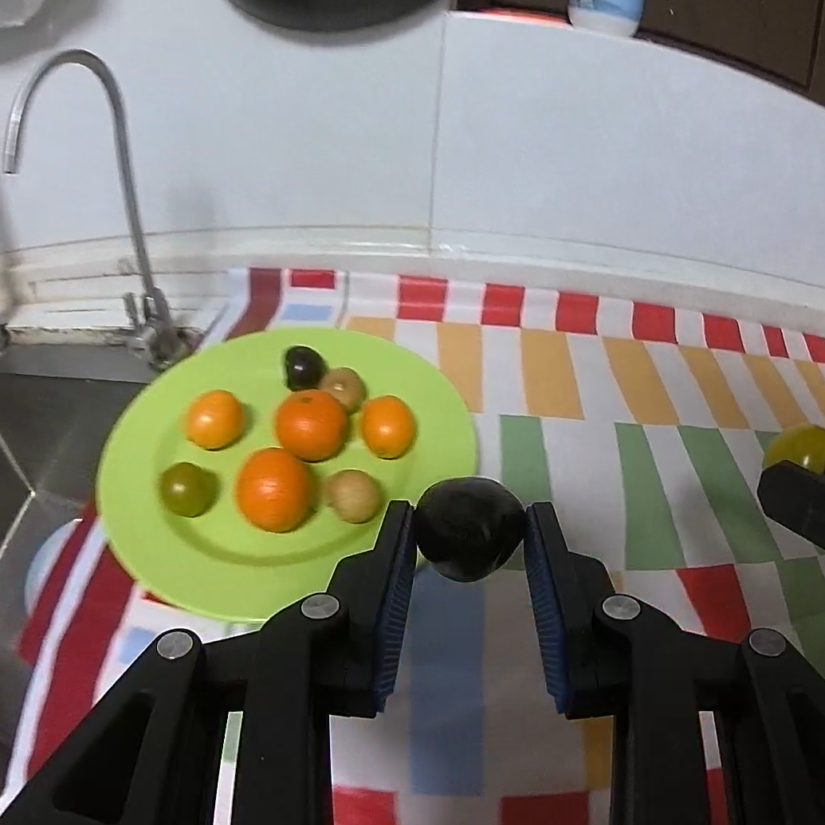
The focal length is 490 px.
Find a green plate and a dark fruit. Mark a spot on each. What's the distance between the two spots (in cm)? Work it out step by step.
Green plate: pixel (211, 564), depth: about 19.9 cm
Dark fruit: pixel (468, 524), depth: about 11.1 cm
Offset in the image plane: about 13.2 cm
Depth offset = 19.9 - 11.1 = 8.8 cm
Straight-line distance = sqrt(offset in the image plane^2 + depth offset^2) = sqrt(13.2^2 + 8.8^2) = 15.9 cm
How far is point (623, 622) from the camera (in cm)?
7.3
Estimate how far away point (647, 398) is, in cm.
34.4
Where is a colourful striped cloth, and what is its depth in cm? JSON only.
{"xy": [636, 416], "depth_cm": 32.7}
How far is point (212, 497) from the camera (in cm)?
23.6
